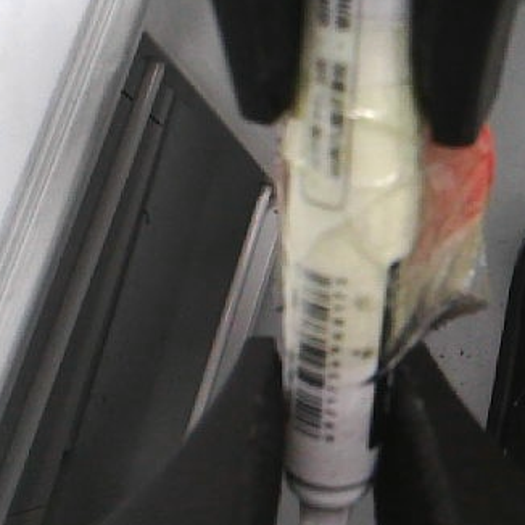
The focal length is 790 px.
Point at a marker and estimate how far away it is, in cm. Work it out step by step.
Pixel: (351, 148)
Endpoints: (285, 201), (419, 201)
Span in the image = 419 - 285 = 134 px
Actual span ≈ 1.5 cm
Distance from the camera = focal length * actual span / span in the image = 790 * 1.5 / 134 = 8.8 cm
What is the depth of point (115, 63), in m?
0.291
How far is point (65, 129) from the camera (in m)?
0.281
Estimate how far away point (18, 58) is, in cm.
27.2
